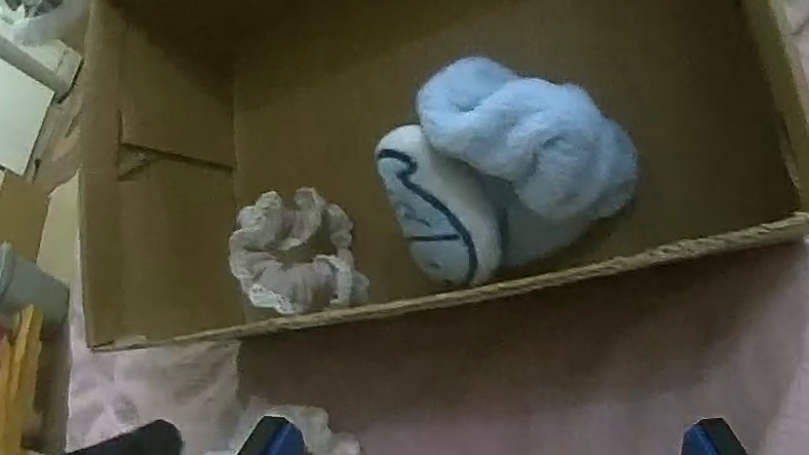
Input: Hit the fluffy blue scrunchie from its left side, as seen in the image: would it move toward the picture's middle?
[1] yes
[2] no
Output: [2] no
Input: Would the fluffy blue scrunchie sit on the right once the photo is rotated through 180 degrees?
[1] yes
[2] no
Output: [2] no
